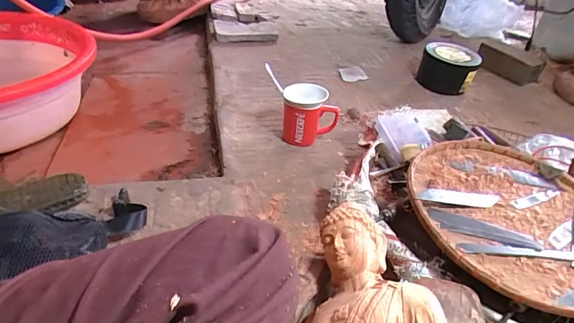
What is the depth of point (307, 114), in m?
0.736
